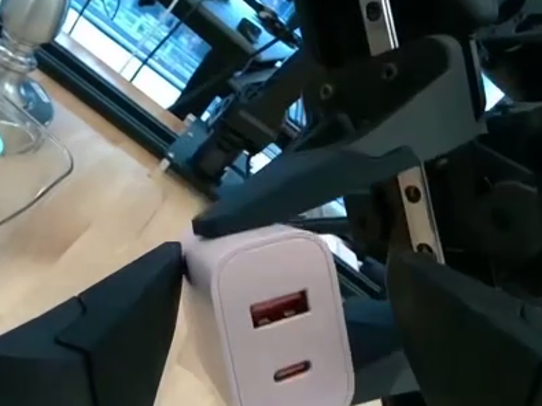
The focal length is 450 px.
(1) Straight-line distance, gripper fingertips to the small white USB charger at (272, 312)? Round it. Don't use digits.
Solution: Two centimetres
